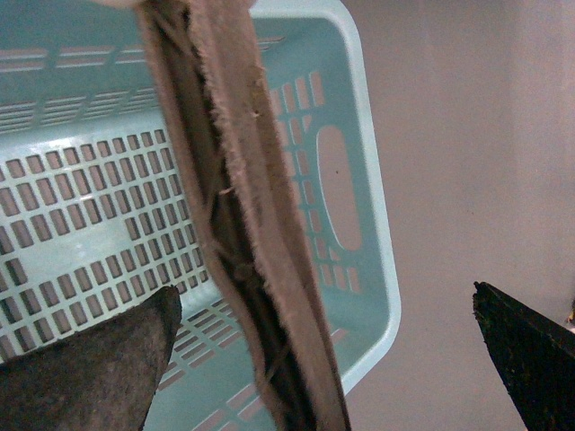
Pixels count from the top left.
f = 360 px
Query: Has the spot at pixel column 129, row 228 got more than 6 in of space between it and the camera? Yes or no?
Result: yes
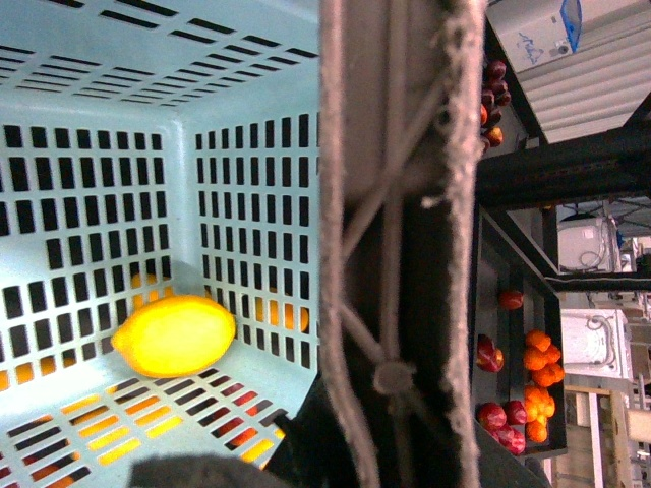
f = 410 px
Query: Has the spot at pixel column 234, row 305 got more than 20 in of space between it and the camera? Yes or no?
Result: no
